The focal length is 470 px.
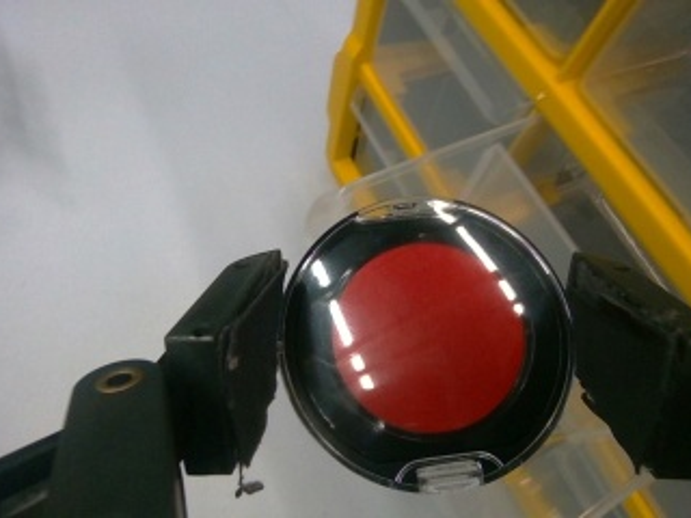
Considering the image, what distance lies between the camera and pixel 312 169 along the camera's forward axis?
1.305 feet

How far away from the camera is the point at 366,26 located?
268 mm

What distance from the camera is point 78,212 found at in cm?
35.4

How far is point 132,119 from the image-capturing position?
396mm

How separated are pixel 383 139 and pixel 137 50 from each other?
0.906 feet

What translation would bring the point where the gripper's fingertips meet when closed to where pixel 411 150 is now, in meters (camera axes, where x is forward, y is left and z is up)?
(0.155, -0.022, 0.069)

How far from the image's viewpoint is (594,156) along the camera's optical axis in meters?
0.153

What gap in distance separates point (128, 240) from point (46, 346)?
86mm

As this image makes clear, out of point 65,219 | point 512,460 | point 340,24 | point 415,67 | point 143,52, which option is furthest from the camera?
point 340,24

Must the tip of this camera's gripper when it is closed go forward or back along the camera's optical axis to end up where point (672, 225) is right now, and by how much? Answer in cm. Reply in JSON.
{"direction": "forward", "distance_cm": 2.8}

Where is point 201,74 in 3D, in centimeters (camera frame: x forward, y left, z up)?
(42.9, 12.8, 16.6)

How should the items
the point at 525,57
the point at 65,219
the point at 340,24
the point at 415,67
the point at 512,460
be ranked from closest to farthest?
the point at 512,460 → the point at 525,57 → the point at 415,67 → the point at 65,219 → the point at 340,24

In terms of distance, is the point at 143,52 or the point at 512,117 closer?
the point at 512,117

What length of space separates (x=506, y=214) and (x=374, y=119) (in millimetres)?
145

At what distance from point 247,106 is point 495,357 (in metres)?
0.387

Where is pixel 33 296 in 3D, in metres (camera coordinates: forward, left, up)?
(0.322, 0.205, -0.025)

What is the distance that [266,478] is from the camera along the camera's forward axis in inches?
11.36

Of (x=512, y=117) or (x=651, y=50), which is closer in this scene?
(x=651, y=50)

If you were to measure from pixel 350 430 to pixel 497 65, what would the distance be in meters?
0.160

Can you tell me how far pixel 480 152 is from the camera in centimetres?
17.4

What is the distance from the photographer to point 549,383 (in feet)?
0.253

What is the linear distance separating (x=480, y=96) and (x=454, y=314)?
13.1 centimetres

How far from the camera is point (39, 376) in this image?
0.301m

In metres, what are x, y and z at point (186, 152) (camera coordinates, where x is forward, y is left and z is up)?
(0.389, 0.127, 0.087)

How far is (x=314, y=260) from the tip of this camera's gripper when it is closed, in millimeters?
32

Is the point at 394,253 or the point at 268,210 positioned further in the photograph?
the point at 268,210

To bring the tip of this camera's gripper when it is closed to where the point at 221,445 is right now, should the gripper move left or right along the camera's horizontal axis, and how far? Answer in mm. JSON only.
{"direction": "left", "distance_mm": 34}
